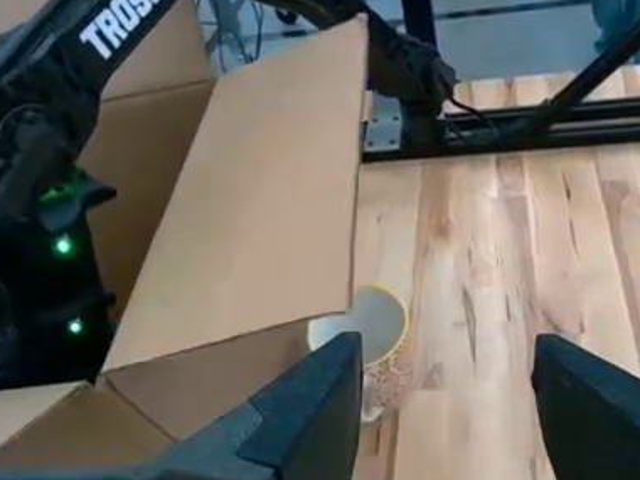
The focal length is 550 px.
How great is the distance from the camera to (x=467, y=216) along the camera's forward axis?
64.5 centimetres

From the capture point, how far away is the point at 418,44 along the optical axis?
2.068 feet

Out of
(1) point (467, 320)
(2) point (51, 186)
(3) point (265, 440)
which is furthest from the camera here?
(1) point (467, 320)

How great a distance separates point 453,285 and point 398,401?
0.481 feet

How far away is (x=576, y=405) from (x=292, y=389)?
0.145ft

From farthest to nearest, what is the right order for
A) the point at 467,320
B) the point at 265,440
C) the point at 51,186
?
1. the point at 467,320
2. the point at 51,186
3. the point at 265,440

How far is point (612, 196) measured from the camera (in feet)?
1.986

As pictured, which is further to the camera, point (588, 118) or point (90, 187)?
point (588, 118)

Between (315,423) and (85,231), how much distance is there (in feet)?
1.002

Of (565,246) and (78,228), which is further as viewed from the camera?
(565,246)

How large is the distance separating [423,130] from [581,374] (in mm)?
680

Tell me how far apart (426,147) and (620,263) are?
301 millimetres

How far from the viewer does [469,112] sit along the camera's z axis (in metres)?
0.734

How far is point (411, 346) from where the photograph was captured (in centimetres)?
54.1

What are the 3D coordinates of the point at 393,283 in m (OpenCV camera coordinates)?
(0.083, 0.049, 0.605)

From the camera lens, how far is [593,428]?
2.89 inches

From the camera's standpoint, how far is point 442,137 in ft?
2.403

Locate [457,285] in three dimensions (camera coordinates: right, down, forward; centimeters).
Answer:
(14.9, 4.9, 57.8)

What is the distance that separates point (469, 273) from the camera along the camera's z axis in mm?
585

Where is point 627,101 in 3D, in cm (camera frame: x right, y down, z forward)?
(41.4, -18.8, 69.2)

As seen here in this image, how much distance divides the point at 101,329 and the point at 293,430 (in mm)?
329

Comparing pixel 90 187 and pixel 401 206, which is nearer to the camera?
pixel 90 187

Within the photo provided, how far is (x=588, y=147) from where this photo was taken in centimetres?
67.2
